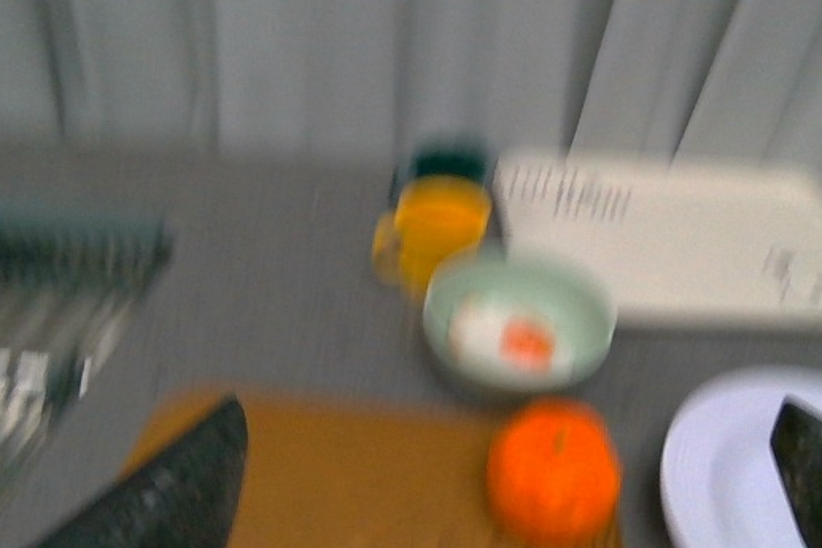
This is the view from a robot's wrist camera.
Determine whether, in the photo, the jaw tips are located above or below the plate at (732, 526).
Above
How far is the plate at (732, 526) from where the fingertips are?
About 0.357 m
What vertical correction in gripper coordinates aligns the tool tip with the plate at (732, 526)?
Down: 0.253 m
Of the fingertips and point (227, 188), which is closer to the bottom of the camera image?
The fingertips
